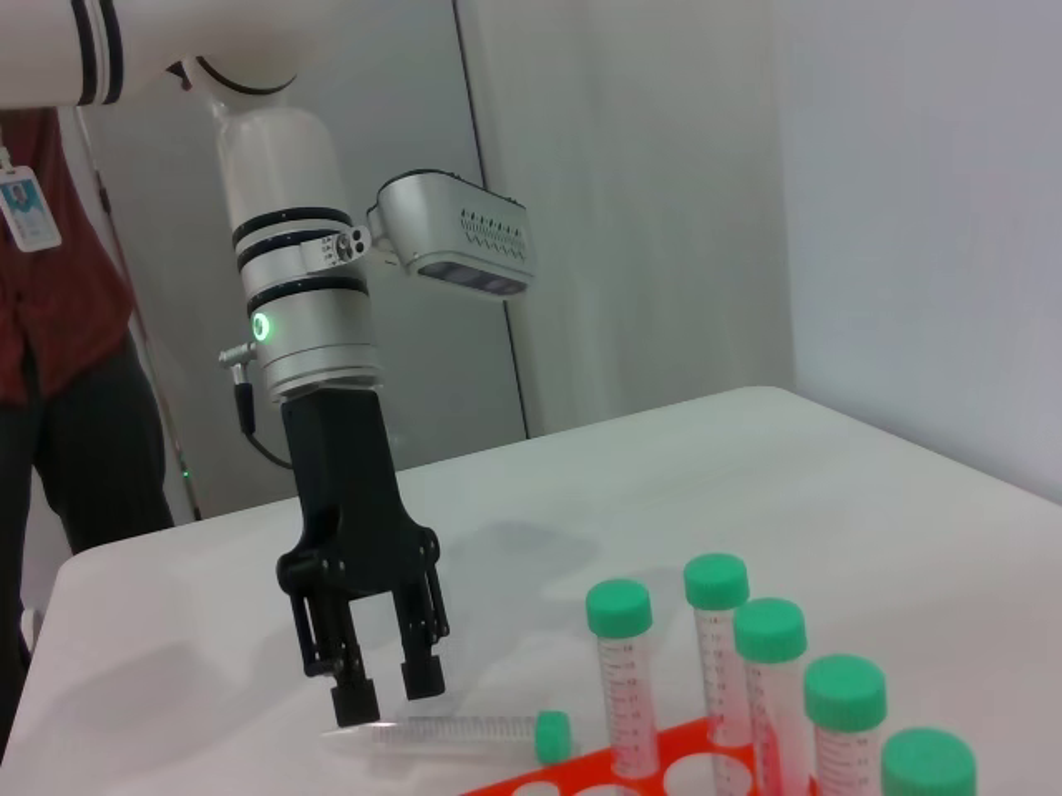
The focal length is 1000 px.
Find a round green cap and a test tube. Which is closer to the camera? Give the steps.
Round green cap: pixel (618, 604), depth ≈ 31.5 cm
Test tube: pixel (847, 708), depth ≈ 25.4 cm
Comparison: 25.4 < 31.5
Answer: test tube
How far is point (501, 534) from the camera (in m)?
0.672
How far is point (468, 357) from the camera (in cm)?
209.0
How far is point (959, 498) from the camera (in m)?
0.648
